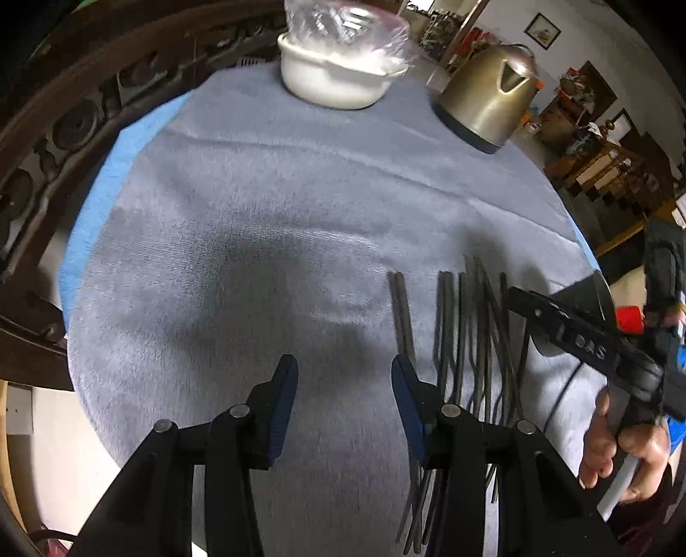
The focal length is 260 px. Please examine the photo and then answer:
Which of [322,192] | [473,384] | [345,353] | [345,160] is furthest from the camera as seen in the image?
[345,160]

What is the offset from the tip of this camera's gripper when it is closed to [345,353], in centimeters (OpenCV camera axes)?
(0.2, 0.7, 5.4)

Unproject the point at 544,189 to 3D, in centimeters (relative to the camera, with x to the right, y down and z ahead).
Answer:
(46.9, -24.4, 44.3)

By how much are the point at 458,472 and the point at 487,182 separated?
41.3cm

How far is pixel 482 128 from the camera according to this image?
0.341 metres

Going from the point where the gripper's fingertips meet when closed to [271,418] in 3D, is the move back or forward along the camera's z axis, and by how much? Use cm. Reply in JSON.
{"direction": "back", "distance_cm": 5.5}

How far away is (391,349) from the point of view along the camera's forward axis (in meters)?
0.196

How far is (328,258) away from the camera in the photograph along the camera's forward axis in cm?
20.8

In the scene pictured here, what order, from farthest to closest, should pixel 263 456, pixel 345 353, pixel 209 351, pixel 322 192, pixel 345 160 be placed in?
pixel 345 160 > pixel 322 192 > pixel 345 353 > pixel 209 351 > pixel 263 456

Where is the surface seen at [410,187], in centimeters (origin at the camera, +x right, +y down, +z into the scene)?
(7.7, -12.0, 27.1)

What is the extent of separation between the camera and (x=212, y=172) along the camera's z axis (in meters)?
0.205

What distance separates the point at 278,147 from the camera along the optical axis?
23.9 centimetres

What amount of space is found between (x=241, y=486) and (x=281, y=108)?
364 millimetres

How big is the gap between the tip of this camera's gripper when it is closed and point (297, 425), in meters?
0.066

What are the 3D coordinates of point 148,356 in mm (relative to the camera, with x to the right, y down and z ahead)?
(-133, 42, 141)

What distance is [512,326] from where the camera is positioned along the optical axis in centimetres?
24.6

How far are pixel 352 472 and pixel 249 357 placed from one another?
10.8cm

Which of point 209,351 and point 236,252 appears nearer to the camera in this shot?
point 209,351

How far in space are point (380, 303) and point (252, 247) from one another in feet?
0.357

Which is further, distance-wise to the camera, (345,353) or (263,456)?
(345,353)

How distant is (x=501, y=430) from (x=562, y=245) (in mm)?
497

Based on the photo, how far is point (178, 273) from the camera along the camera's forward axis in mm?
168

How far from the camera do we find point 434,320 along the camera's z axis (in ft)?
0.710

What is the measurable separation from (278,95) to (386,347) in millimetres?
348

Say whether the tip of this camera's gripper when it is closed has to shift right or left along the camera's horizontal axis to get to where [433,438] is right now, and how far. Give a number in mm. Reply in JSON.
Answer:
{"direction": "right", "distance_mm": 28}

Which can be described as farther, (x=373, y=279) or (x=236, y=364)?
(x=373, y=279)

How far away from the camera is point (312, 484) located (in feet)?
0.475
